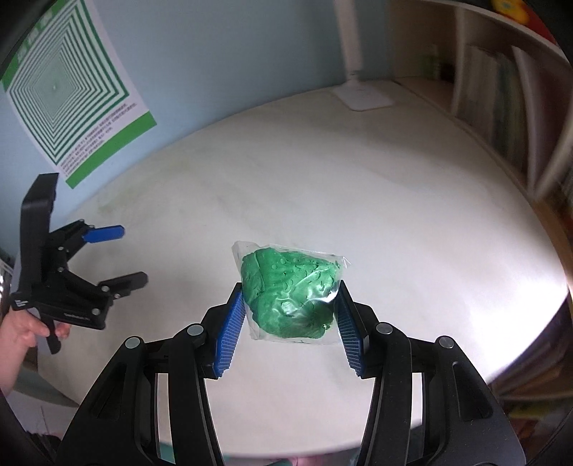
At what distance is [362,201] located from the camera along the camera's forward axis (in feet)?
0.903

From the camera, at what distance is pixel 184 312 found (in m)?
0.250

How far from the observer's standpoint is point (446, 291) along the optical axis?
0.188m

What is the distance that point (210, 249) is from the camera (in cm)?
29.4

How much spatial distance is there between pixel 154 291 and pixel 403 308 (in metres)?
0.328

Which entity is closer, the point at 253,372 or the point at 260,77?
the point at 253,372

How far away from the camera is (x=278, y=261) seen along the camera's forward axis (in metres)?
0.110

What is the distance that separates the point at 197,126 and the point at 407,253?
0.597 m

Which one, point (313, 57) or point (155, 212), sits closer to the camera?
point (155, 212)

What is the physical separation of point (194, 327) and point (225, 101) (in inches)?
23.29

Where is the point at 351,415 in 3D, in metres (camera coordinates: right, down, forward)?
(0.059, 0.173, 0.150)

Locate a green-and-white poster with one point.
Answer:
[68,101]

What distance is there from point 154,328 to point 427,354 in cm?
31.3

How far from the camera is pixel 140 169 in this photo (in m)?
0.509

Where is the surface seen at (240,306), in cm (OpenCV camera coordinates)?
(-2.4, 3.7, 10.6)

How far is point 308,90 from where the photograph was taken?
20.27 inches

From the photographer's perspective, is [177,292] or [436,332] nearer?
[436,332]

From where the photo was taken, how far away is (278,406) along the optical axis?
0.171 meters
